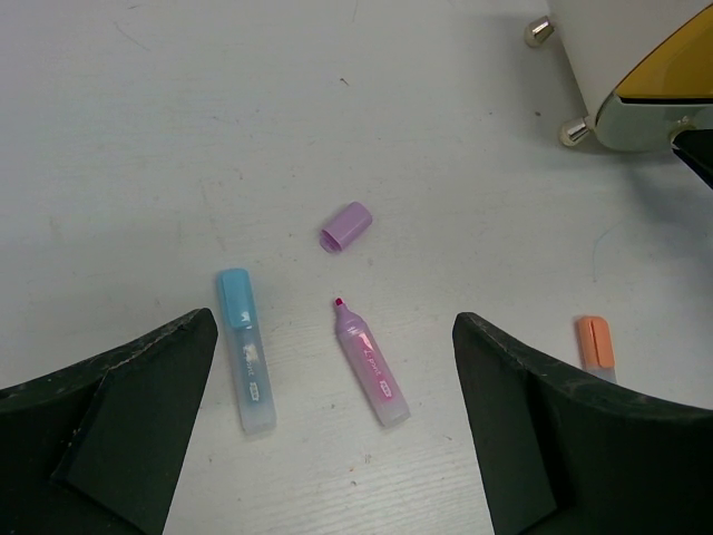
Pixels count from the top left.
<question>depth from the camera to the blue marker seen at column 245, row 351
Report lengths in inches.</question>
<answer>12.3 in</answer>
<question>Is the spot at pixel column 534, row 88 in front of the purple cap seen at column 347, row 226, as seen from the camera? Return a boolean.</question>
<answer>false</answer>
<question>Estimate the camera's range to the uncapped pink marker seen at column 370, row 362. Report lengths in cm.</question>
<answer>32.7 cm</answer>
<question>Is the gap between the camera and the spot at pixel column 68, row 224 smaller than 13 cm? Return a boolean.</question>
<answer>false</answer>
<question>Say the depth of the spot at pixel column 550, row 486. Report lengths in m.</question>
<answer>0.079 m</answer>
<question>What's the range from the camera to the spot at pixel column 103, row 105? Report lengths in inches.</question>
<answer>13.9 in</answer>
